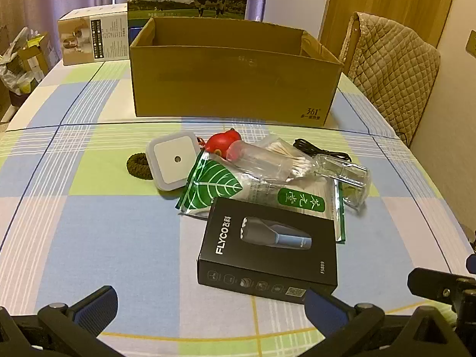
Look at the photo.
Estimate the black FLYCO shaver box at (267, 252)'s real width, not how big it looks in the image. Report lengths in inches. Close to 3.5in.
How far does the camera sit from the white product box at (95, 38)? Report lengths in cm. 55.1cm, roughly.
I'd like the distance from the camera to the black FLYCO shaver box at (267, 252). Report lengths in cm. I'd say 25.0cm.
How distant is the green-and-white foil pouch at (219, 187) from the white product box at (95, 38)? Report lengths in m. It comes to 0.553m.
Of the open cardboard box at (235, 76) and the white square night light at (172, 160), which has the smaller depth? Going with the white square night light.
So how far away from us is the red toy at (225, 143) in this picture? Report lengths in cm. Its depth is about 35.9cm.
